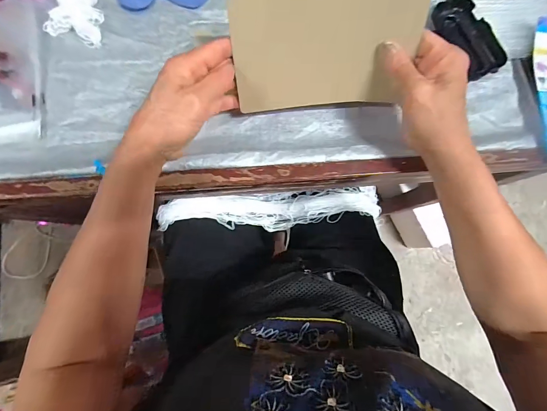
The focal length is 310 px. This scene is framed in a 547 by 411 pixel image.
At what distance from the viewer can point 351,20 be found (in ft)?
1.059

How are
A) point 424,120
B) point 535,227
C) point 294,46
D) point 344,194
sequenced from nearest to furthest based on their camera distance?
point 424,120
point 294,46
point 344,194
point 535,227

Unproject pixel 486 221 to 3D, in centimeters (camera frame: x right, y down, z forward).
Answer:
(21.1, 1.5, 31.0)

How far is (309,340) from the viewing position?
31.3 centimetres

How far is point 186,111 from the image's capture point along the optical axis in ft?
0.893

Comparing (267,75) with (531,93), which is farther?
(531,93)

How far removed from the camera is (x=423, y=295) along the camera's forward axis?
105.9 cm

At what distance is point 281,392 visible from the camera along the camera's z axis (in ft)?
0.740

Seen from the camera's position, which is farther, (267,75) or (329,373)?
(267,75)

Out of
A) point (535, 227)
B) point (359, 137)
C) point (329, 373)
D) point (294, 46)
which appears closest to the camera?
point (329, 373)

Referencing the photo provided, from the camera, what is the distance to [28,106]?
36.1 cm

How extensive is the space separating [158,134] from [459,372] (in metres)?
1.184

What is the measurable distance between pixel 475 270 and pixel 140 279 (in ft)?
1.152

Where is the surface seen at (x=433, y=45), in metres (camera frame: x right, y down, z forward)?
(0.156, -0.156, 0.299)

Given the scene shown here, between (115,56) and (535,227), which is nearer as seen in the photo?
(115,56)

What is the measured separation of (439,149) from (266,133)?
0.627 ft

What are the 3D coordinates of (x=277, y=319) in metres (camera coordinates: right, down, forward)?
(0.004, 0.118, 0.321)

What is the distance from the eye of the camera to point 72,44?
1.242ft

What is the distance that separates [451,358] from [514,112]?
3.032ft

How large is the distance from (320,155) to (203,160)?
0.454 feet

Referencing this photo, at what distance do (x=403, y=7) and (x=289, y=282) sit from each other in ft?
1.080

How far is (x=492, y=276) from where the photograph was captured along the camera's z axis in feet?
1.046

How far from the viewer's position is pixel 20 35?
0.380m
